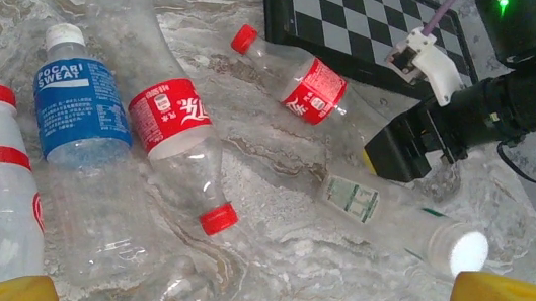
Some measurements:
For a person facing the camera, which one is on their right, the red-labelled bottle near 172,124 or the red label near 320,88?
the red-labelled bottle
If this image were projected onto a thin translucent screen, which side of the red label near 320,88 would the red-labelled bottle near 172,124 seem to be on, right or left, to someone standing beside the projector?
left
